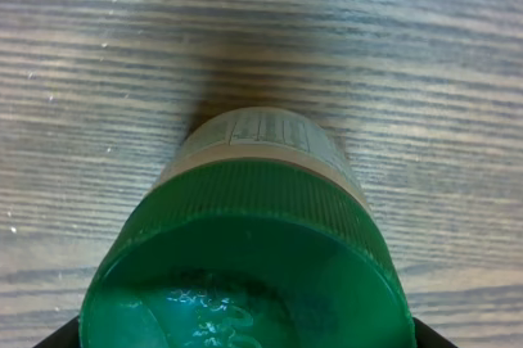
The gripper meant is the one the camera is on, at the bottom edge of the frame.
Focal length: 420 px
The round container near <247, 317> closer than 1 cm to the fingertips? Nope
